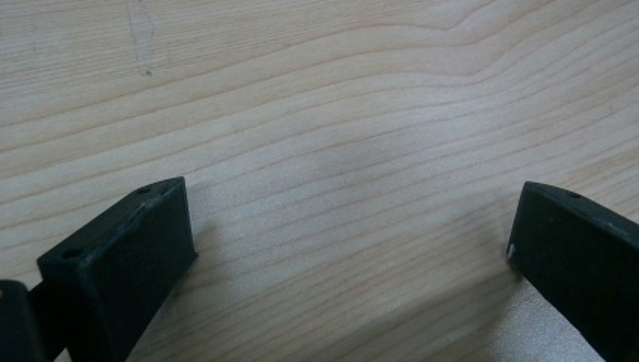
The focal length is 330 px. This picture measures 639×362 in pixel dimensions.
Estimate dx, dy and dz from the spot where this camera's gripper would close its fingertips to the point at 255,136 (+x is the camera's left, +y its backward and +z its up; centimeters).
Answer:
(3.2, -0.2, 2.3)

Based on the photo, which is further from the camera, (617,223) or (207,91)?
(207,91)

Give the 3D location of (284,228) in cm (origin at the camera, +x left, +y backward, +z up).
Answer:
(1.1, -10.2, -1.5)

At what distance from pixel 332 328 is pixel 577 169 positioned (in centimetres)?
9.8

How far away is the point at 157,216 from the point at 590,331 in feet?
0.31

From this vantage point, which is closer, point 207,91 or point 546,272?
point 546,272

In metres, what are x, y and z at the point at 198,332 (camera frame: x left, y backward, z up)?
(0.034, -0.090, -0.042)

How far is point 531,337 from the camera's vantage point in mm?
90

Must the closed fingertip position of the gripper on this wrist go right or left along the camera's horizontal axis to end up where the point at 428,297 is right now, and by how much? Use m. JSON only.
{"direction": "right", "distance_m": 0.022}

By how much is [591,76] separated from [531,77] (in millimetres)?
24

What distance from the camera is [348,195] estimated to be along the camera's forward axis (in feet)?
0.35

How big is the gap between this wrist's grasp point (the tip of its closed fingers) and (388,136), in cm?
2.8

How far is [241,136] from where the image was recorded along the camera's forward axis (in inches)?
4.56

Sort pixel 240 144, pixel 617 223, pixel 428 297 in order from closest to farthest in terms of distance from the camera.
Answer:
1. pixel 617 223
2. pixel 428 297
3. pixel 240 144

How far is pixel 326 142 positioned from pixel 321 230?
0.103 ft

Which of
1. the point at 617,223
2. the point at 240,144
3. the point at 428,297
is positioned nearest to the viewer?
the point at 617,223

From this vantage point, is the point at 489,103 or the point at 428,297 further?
the point at 489,103

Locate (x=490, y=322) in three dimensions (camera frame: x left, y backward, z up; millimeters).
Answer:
(-48, -92, -40)

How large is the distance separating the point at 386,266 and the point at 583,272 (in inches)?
1.84

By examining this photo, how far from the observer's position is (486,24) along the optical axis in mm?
139

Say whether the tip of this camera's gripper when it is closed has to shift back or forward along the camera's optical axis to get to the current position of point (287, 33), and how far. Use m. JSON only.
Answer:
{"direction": "forward", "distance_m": 0.022}

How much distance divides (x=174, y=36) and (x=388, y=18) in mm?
90

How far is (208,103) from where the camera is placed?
12.1 centimetres

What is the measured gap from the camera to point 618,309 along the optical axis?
6.0 centimetres

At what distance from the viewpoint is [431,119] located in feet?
0.39

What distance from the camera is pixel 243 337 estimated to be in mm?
90

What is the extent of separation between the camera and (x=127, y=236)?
6.2 cm
